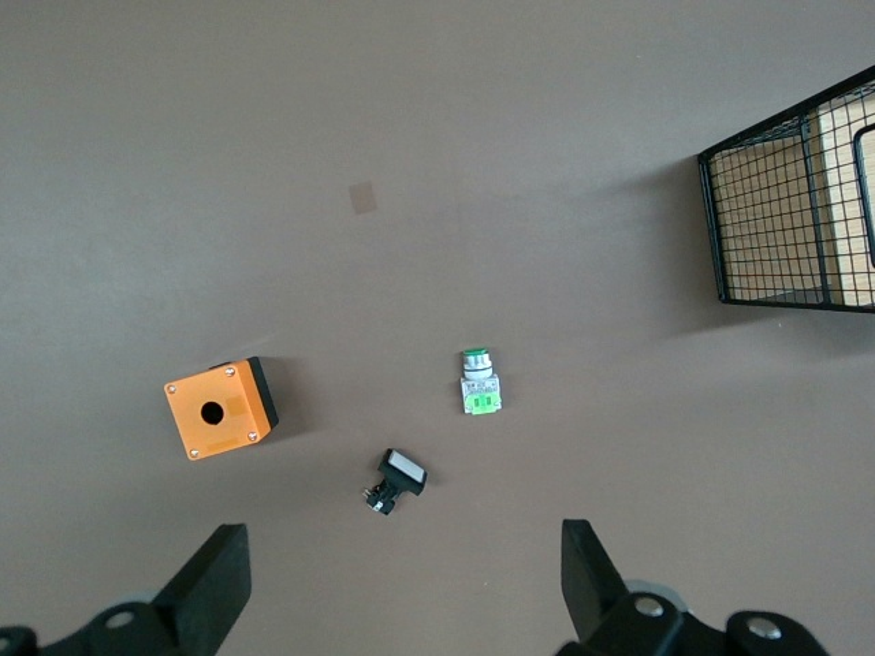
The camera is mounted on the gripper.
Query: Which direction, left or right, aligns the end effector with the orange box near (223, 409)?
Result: Left.
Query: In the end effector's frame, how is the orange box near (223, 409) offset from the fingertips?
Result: 7.6 in to the left, 1.4 in down, 12.8 in forward.
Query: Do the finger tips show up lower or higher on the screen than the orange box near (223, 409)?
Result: Lower.
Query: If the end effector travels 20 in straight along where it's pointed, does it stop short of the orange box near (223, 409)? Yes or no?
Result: No.
